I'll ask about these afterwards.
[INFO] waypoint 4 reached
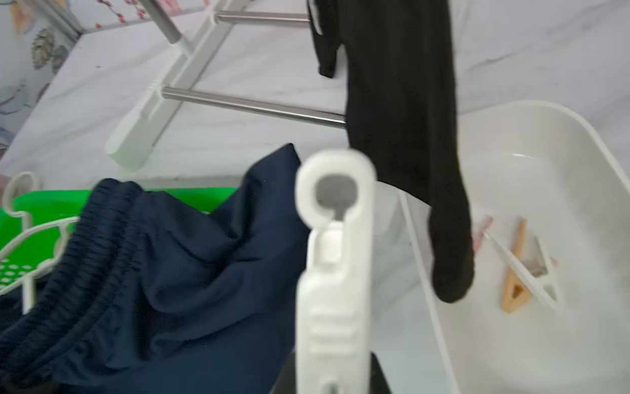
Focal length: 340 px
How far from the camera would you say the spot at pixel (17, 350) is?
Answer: 24.6 centimeters
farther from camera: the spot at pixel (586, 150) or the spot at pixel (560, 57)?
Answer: the spot at pixel (560, 57)
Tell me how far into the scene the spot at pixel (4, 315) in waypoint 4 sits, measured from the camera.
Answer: 29.0 centimeters
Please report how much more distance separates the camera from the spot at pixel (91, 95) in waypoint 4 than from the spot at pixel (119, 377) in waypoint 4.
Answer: 38.8 centimeters
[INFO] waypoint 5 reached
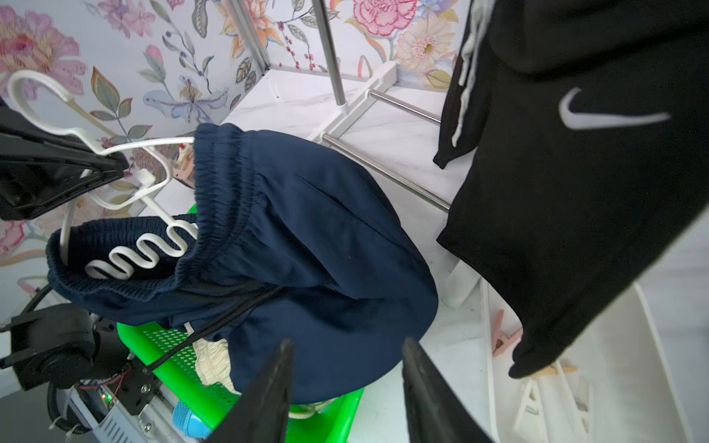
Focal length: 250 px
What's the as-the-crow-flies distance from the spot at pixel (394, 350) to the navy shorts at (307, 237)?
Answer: 15.8 centimeters
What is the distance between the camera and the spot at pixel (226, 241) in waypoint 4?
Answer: 23.9 centimeters
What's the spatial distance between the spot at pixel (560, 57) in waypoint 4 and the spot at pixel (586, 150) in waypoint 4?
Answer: 16.8 centimeters
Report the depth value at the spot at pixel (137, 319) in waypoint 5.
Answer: 28.3 centimeters
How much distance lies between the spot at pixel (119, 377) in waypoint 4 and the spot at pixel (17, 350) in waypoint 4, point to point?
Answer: 7.3 centimeters
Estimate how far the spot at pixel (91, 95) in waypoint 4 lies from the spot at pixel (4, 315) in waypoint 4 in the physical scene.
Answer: 45.6 centimeters
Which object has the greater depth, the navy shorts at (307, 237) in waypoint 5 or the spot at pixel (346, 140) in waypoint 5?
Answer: the spot at pixel (346, 140) in waypoint 5
